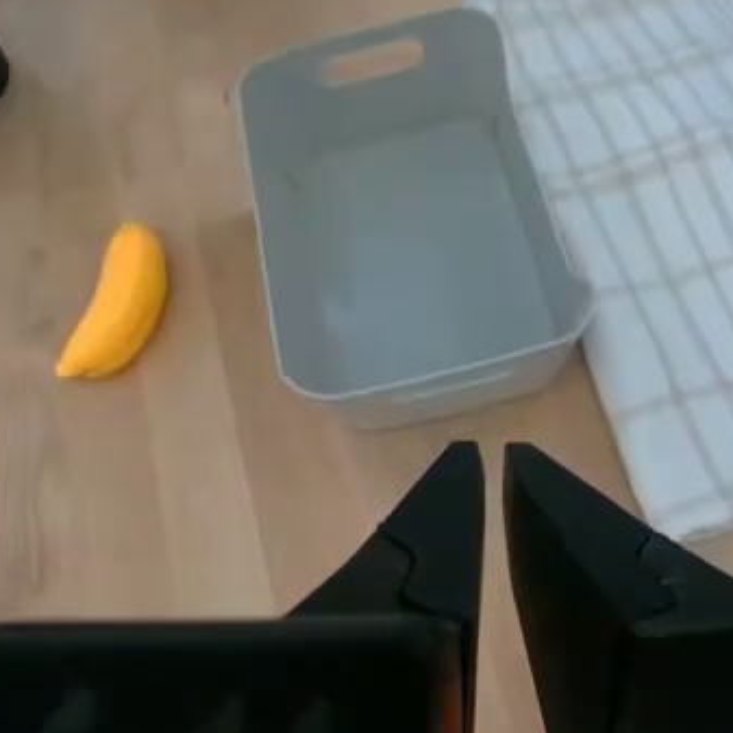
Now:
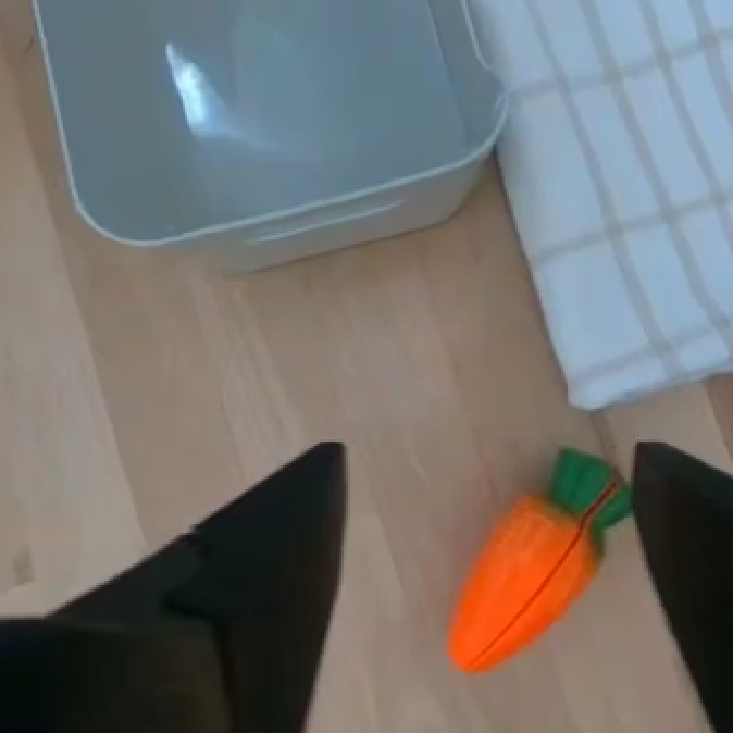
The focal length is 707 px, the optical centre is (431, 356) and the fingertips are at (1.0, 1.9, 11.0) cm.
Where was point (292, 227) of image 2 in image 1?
[432, 388]
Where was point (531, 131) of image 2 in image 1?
[608, 321]
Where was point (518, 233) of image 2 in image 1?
[600, 401]
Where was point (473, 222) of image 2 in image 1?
[562, 394]
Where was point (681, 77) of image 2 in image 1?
[724, 282]
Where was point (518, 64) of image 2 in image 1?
[595, 273]
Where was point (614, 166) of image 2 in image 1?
[675, 348]
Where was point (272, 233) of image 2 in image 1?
[417, 394]
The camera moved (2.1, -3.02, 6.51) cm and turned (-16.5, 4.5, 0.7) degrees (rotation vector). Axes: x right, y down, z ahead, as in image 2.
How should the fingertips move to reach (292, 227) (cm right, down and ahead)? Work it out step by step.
Match in image 1: (432, 388)
Lens distortion: small
Without the rotation = (432, 388) rotated by (16.5, -4.5, -0.7) degrees = (374, 181)
Parallax in x = 374 − 292 = 82 px
Pixels from centre = 374 − 431 = -57 px
Depth = (focal length × move right − pixels from centre × move ahead) / parallax = (707 × 2.1 − (-57) × 6.51) / 82 = (1484.7 − (-371.07)) / 82 = 1855.77 / 82 = 22.6 cm
Right of the camera = (x − centre x) × depth / focal length = (292 − 431) × 22.6 / 707 = -4.4 cm
Down from the camera = (y − centre y) × depth / focal length = (227 − 356) × 22.6 / 707 = -4.1 cm
Offset = (right, down, depth) − fingertips = (-4.4, -4.1, 22.6) − (1.0, 1.9, 11.0) = (-5.4, -6.0, 11.6) cm
Between the fingers? no
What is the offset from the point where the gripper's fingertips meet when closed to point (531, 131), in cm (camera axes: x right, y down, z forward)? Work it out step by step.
Match in image 1: (608, 321)
Lens distortion: small
Without the rotation = (608, 321) rotated by (16.5, -4.5, -0.7) degrees = (556, 108)
Parallax in x = 556 − 531 = 25 px
Pixels from centre = 556 − 431 = 125 px
Depth = (focal length × move right − pixels from centre × move ahead) / parallax = (707 × 2.1 − 125 × 6.51) / 25 = (1484.7 − 813.75) / 25 = 670.95 / 25 = 26.8 cm
Right of the camera = (x − centre x) × depth / focal length = (531 − 431) × 26.8 / 707 = 3.8 cm
Down from the camera = (y − centre y) × depth / focal length = (131 − 356) × 26.8 / 707 = -8.5 cm
Offset = (right, down, depth) − fingertips = (3.8, -8.5, 26.8) − (1.0, 1.9, 11.0) = (2.8, -10.4, 15.8) cm
Between the fingers? no
